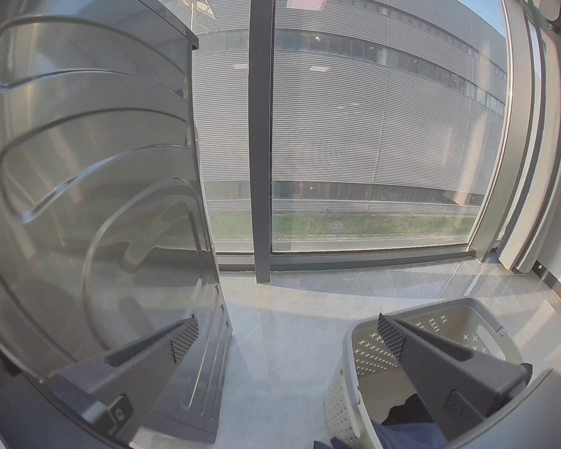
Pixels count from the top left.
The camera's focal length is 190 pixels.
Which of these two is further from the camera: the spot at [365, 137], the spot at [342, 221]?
spot at [342, 221]
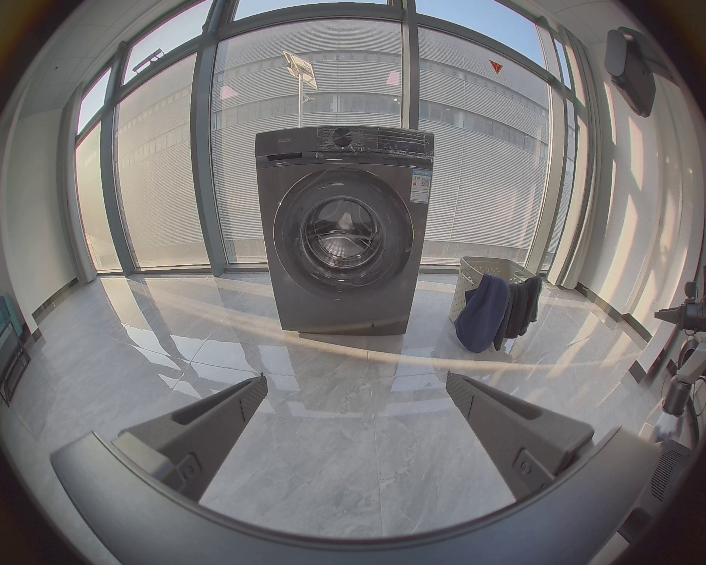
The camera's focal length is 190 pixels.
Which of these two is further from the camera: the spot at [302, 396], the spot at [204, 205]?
spot at [204, 205]
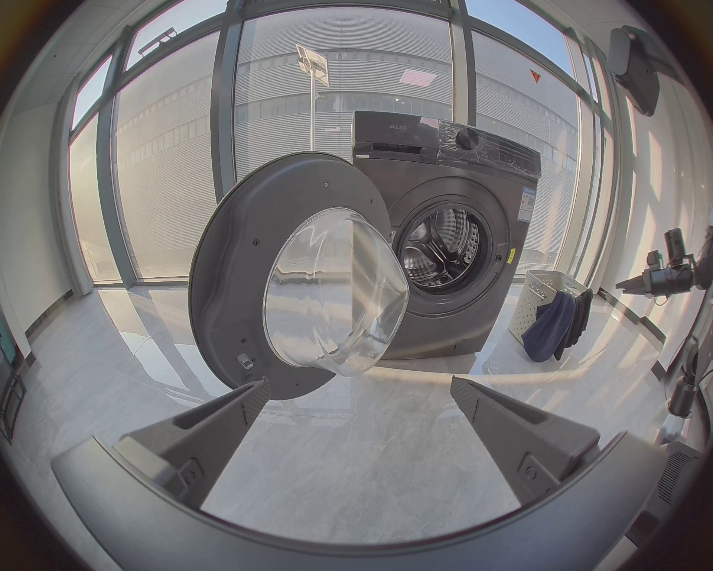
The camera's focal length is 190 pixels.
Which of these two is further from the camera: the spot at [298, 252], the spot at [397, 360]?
spot at [397, 360]
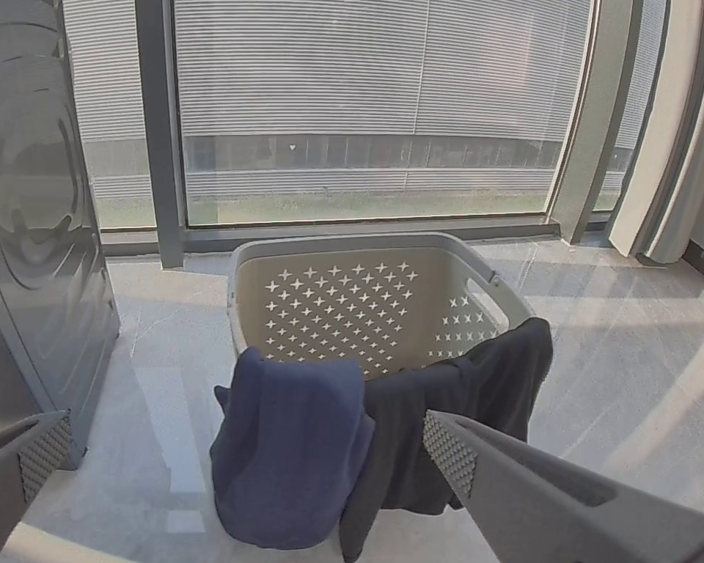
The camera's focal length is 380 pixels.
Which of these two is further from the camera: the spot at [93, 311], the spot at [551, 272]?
spot at [551, 272]
